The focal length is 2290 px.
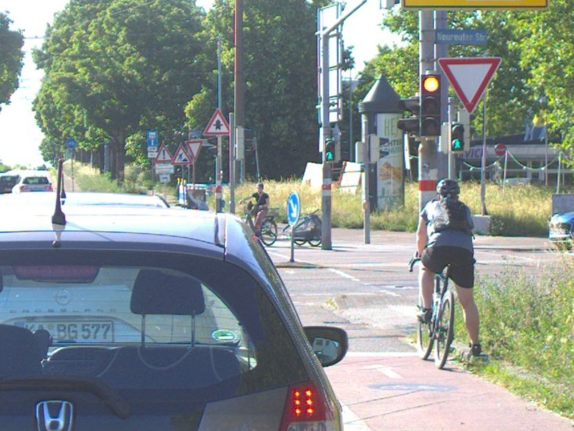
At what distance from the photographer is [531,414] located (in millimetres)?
16741

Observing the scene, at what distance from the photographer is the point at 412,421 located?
16.2 m

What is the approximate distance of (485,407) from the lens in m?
17.2

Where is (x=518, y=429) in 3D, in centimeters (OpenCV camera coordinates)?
(159, 145, 1577)

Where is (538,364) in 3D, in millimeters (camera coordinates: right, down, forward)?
(2143, 1256, 19600)

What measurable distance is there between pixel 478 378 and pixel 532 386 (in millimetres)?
1256

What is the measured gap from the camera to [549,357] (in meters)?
19.2

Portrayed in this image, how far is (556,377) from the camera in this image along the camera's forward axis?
60.2 ft

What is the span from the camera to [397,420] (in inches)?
637

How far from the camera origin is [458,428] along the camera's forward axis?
1575 centimetres

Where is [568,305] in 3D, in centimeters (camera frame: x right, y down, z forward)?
(245, 77, 2010)

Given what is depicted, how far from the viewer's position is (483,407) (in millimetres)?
17327

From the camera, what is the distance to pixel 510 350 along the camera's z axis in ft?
69.6
